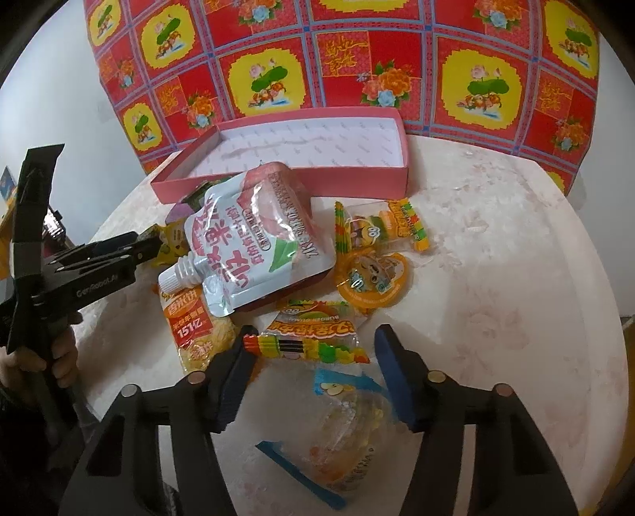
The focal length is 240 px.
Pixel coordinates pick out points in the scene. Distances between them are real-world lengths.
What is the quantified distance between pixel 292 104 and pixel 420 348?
33.6 cm

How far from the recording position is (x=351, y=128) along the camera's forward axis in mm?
296

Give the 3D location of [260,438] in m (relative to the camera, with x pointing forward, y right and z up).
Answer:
(0.098, -0.029, -0.086)

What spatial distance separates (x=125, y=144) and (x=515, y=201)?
2.338 feet

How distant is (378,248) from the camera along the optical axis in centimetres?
14.1

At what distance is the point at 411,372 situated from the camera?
0.076m

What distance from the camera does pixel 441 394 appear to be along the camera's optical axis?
0.063 metres

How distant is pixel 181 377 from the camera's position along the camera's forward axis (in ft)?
0.396

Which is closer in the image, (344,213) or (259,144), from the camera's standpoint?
(344,213)

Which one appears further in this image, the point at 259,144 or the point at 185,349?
the point at 259,144

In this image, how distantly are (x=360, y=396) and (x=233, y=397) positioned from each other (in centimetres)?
4.8

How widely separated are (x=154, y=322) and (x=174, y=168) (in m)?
0.218

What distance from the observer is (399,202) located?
0.159 meters

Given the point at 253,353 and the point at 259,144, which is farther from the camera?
the point at 259,144

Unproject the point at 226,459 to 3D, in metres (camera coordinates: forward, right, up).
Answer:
(0.090, -0.048, -0.100)

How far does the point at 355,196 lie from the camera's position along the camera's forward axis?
0.198 meters

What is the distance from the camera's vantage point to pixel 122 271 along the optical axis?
0.124 meters

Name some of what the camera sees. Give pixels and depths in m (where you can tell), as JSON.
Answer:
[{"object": "burger-gummy packet", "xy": [314, 337], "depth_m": 0.095}, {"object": "clear blue-edged bag", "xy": [345, 417]}, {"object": "pink shallow box", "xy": [357, 182], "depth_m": 0.186}, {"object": "orange cracker pack", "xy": [195, 330], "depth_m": 0.118}, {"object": "round jelly cup", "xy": [373, 278], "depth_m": 0.128}, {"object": "white spouted pouch", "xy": [254, 238], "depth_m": 0.117}]
